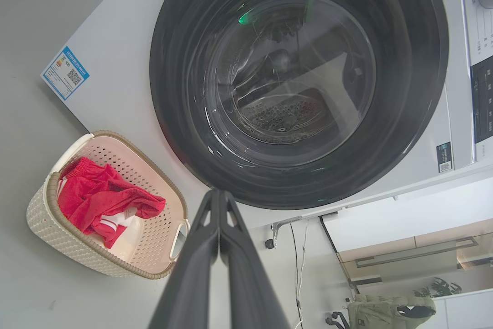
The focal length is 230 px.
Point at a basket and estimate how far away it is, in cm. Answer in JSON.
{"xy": [140, 256], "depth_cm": 51.4}
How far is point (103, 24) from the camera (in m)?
0.407
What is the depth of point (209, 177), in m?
0.490
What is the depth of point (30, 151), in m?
0.442
